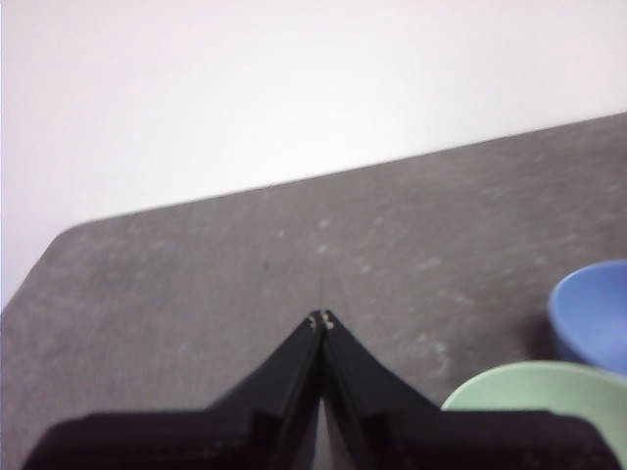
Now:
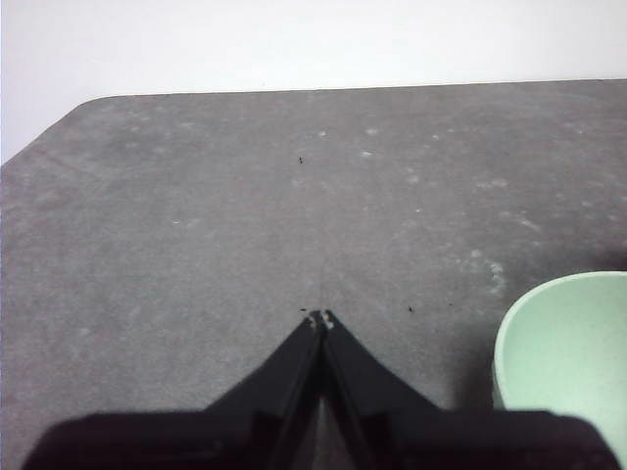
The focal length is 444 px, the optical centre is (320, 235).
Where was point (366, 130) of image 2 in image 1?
[320, 223]
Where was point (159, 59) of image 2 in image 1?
[124, 184]
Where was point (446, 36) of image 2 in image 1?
[373, 124]
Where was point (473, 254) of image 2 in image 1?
[421, 338]
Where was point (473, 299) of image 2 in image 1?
[424, 382]
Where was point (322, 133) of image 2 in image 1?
[281, 232]
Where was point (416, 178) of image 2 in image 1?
[367, 267]
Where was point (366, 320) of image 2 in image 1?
hidden
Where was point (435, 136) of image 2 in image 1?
[378, 220]
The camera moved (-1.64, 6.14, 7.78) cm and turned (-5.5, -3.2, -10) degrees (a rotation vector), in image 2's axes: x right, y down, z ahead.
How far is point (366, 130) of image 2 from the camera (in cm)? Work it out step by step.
Same point in image 1: (320, 223)
Lens distortion: small
Without the rotation = (320, 223) rotated by (5.5, 3.2, 10) degrees = (351, 183)
Parallax in y = 183 − 130 = 53 px
Pixels from centre = 183 − 235 = -52 px
Depth = (focal length × move down − pixels from centre × move ahead) ÷ parallax = (444 × 6.14 − (-52) × 7.78) ÷ 53 = (2726.16 − (-404.56)) ÷ 53 = 3130.72 ÷ 53 = 59.1 cm
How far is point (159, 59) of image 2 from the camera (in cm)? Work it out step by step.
Same point in image 1: (124, 184)
Lens distortion: small
Without the rotation = (124, 184) rotated by (5.5, 3.2, 10) degrees = (165, 111)
Parallax in y = 111 − 59 = 52 px
Pixels from centre = 111 − 235 = -124 px
Depth = (focal length × move down − pixels from centre × move ahead) ÷ parallax = (444 × 6.14 − (-124) × 7.78) ÷ 52 = (2726.16 − (-964.72)) ÷ 52 = 3690.88 ÷ 52 = 71.0 cm
